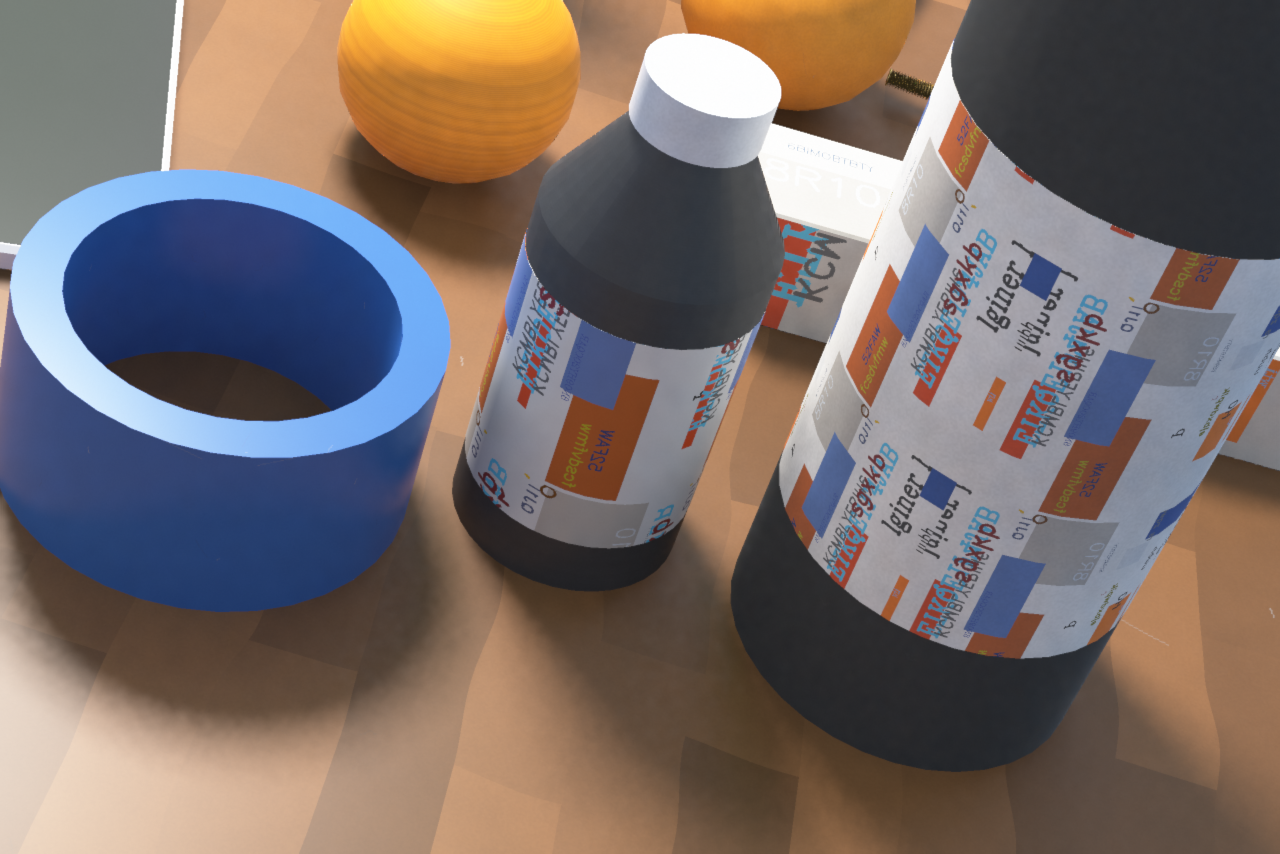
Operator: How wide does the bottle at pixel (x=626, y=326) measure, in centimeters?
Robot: 5.5 cm
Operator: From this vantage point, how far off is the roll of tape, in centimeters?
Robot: 49.9 cm
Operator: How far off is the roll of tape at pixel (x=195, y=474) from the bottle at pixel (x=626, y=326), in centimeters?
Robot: 9.6 cm
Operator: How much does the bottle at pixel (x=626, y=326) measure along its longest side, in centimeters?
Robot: 13.6 cm
